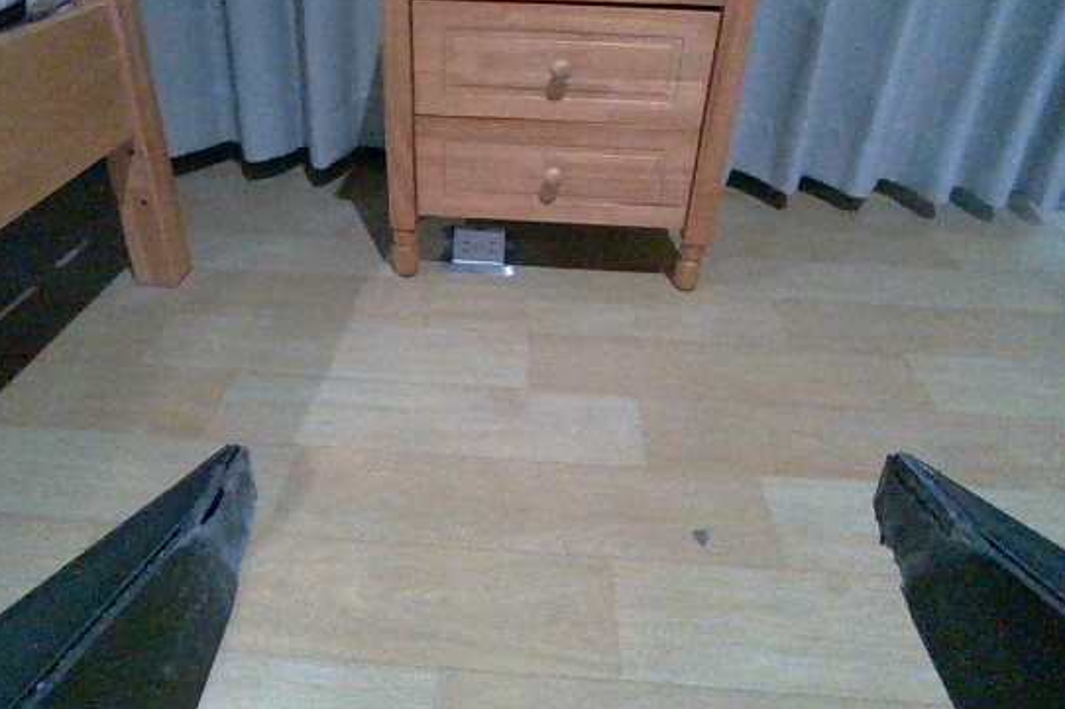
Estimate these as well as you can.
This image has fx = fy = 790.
the drawer at [490, 59] physical width (cm) ... 13.8
max dimension of the drawer at [490, 59] (cm) ... 36.4
sensor-to-drawer at [490, 59] distance (cm) ... 97.5
